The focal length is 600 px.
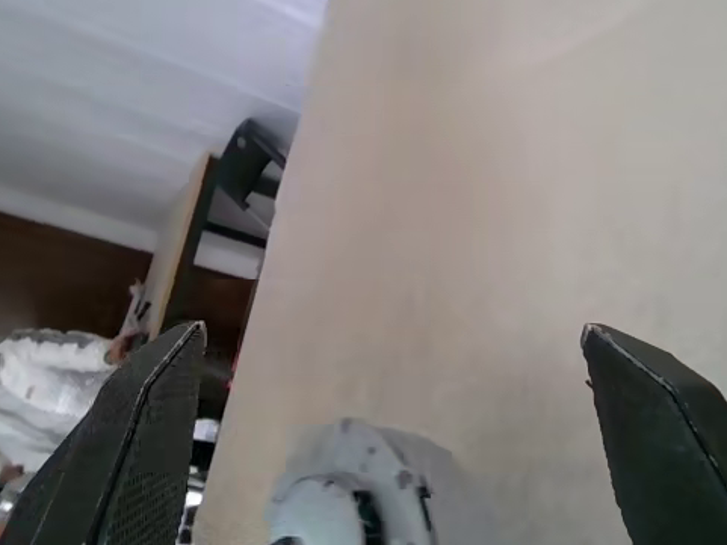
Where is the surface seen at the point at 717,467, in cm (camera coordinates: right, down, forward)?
(4.1, 2.2, 7.2)

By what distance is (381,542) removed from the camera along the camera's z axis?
16.5cm

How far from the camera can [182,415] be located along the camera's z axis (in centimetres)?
9.1

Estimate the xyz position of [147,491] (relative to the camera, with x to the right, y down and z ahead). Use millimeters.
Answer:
(-26, 27, 72)

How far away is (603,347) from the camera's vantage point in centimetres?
10.0

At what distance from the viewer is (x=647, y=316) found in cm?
20.7

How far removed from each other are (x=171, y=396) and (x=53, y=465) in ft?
0.064

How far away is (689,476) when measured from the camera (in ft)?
0.249

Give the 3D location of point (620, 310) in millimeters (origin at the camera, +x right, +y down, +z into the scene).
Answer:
(91, 13, 218)

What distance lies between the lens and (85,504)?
0.062m

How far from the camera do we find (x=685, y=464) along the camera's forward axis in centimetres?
7.7

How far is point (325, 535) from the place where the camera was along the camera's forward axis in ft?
0.553

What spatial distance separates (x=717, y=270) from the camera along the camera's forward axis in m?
0.190
